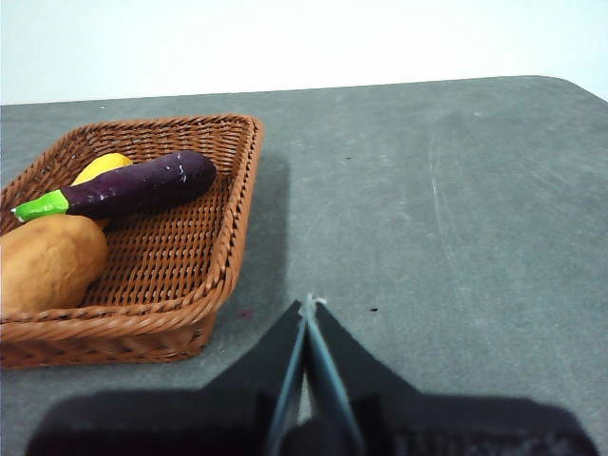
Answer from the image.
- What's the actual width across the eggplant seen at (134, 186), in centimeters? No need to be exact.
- About 3 centimeters across.
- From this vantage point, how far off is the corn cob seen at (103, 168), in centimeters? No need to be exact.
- That's 37 centimeters.
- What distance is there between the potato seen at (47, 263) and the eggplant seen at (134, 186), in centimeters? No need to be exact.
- Around 10 centimeters.
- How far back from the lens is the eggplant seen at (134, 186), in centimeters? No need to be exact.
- Its depth is about 34 centimeters.
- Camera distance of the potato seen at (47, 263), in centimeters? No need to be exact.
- About 26 centimeters from the camera.
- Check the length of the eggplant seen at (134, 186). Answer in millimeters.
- It's 164 millimeters long.
